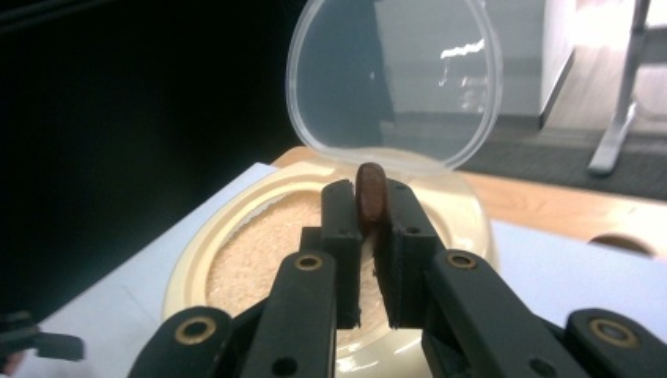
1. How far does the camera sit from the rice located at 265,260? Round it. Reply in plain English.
Somewhere near 23cm.
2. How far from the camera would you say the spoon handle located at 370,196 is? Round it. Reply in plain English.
About 9cm.
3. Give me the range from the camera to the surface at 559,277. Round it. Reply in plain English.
30cm from the camera.
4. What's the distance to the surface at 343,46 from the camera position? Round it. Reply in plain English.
Estimated at 23cm.
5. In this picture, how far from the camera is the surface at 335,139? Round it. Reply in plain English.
About 26cm.
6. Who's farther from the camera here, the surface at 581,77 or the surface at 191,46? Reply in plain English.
the surface at 581,77
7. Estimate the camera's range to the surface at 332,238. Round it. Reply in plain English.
Roughly 8cm.
